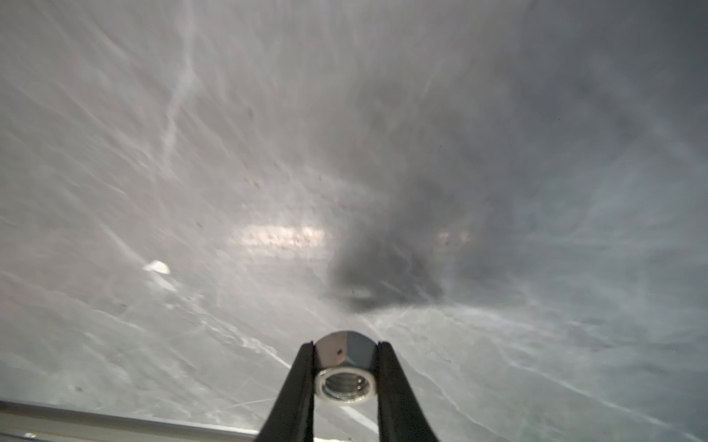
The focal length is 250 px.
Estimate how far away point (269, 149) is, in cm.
9.2
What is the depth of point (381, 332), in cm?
11.9
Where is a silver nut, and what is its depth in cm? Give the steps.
Position in the image: (345, 379)
Edge pixels: (344, 405), (346, 331)
Apparent span = √((346 - 344)² + (405 - 331)²) = 74 px
Physical span ≈ 2.8 cm
Depth = focal length × physical span / apparent span = 250 × 2.8 / 74 = 9.5 cm
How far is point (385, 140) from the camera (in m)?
0.09
